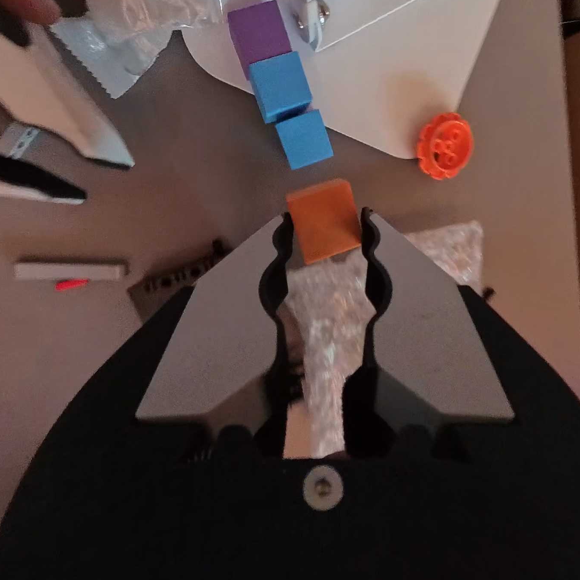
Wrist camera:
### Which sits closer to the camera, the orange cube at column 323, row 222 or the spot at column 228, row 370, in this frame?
spot at column 228, row 370

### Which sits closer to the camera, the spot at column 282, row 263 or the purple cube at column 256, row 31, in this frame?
spot at column 282, row 263

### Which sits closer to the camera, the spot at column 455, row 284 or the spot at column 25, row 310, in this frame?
spot at column 455, row 284

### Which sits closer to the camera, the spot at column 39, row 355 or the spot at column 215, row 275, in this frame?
spot at column 215, row 275

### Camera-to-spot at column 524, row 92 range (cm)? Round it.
20

